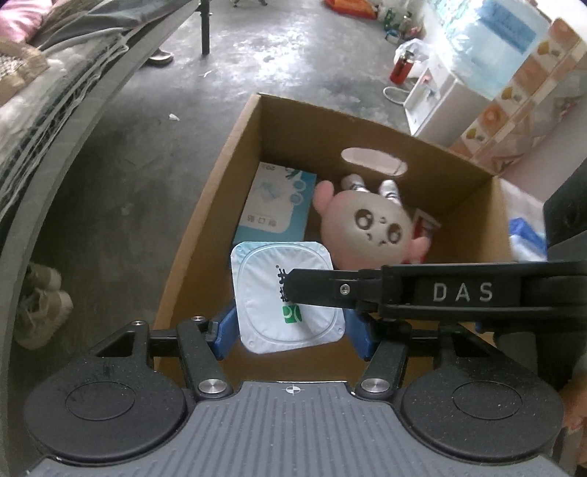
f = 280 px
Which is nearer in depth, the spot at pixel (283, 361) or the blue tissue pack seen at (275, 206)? The spot at pixel (283, 361)
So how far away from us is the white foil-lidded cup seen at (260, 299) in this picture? 12.4 cm
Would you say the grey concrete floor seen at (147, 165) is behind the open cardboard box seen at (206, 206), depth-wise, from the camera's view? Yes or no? Yes
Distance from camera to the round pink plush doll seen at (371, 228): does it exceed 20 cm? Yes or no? Yes
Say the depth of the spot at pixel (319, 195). 26.5 cm
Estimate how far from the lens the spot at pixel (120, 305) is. 59.3 cm
